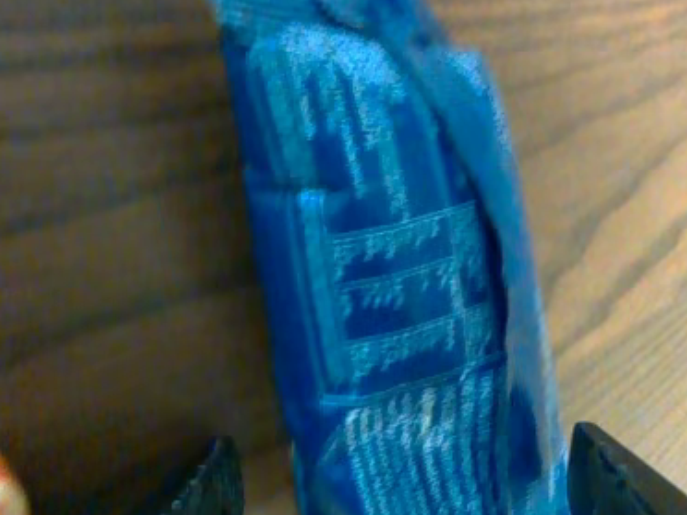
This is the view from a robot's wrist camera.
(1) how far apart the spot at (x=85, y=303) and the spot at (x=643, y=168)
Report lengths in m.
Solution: 0.150 metres.
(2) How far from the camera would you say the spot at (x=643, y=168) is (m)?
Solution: 0.167 metres.
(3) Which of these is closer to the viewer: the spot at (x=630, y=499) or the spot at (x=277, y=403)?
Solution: The spot at (x=630, y=499).
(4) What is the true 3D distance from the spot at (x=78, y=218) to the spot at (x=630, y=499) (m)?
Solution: 0.081 metres.
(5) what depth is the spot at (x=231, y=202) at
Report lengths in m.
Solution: 0.099 metres.
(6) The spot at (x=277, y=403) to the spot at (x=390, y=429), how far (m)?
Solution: 0.026 metres.
